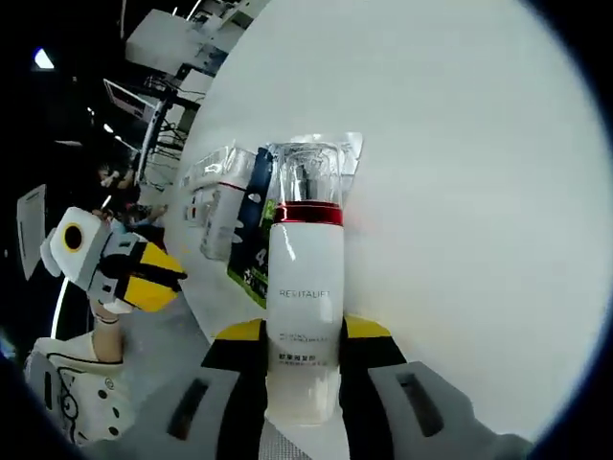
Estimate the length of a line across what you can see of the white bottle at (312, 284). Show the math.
Real size ≈ 3.6 cm
Endpoints: (268, 284), (343, 284)
Size in pixels = 343 − 268 = 75 px
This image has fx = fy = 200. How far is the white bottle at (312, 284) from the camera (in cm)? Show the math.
Distance from the camera = focal length × real size ÷ size in pixels = 200 × 3.6 ÷ 75 = 9.6 cm
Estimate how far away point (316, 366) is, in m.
0.08
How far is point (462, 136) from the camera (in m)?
0.08
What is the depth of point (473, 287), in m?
0.07
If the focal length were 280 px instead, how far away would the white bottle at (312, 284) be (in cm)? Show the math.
Distance from the camera = focal length × real size ÷ size in pixels = 280 × 3.6 ÷ 75 = 13.4 cm
